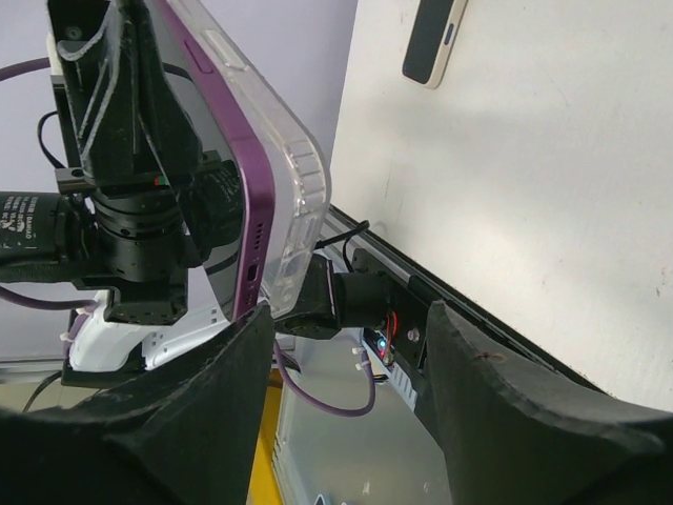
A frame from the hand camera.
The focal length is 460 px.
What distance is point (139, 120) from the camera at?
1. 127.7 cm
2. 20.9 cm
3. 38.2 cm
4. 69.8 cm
2
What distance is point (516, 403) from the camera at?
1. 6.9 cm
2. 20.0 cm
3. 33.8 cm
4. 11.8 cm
1
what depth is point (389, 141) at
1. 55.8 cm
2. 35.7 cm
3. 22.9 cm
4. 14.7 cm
1
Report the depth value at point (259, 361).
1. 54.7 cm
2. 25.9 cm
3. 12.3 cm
3
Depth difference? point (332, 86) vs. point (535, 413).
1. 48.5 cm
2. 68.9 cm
2
